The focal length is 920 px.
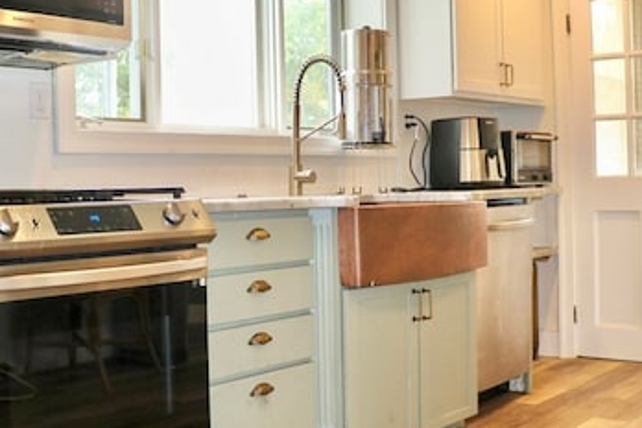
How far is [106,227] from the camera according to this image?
212 cm

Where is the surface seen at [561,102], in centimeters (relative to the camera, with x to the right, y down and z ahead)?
(125, -58, 479)

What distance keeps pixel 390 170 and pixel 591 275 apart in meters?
1.29

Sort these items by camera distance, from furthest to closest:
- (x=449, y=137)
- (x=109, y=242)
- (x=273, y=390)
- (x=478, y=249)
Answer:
1. (x=449, y=137)
2. (x=478, y=249)
3. (x=273, y=390)
4. (x=109, y=242)

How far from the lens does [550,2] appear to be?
4806 mm

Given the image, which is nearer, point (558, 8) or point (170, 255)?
point (170, 255)

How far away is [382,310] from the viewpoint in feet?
9.60

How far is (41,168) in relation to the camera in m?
2.72

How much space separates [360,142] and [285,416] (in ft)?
4.11

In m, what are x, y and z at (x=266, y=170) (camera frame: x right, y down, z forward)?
(-0.21, -0.17, 3.53)

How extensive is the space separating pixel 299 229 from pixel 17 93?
3.02 ft

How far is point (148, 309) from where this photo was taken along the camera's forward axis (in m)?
2.25

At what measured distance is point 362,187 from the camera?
13.2ft

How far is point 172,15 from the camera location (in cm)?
340

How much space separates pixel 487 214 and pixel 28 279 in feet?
7.30

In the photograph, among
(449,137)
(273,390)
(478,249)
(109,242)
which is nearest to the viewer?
(109,242)

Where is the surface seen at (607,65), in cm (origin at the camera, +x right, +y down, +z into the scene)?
(145, -75, 465)

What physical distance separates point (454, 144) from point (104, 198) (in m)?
2.17

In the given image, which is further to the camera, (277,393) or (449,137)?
(449,137)

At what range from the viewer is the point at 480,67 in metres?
4.25

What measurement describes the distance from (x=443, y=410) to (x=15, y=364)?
1.66m

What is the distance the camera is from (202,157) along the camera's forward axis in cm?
327

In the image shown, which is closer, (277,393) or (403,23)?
(277,393)
